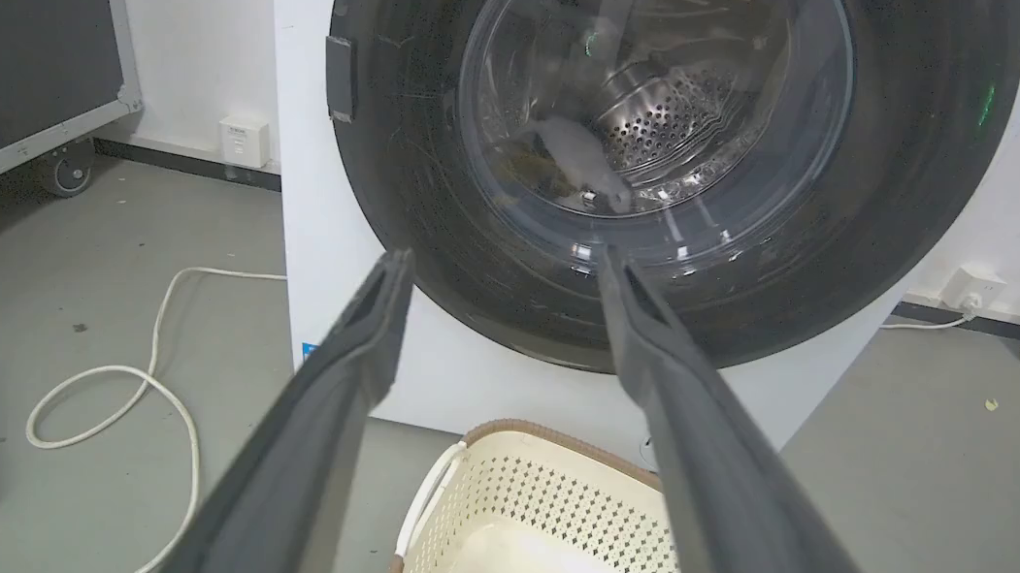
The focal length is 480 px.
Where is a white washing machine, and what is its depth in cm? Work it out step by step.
Position in the image: (697, 79)
Opposite edges: (282, 178), (980, 178)
Size in pixels = 980 - 282 = 698 px
Real size: about 56.1 cm
Depth = focal length * real size / size in pixels = 480 * 56.1 / 698 = 38.6 cm
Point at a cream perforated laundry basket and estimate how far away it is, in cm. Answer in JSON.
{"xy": [538, 518], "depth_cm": 54.3}
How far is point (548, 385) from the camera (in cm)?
55.0
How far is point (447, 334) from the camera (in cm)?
52.5
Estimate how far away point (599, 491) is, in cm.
50.3
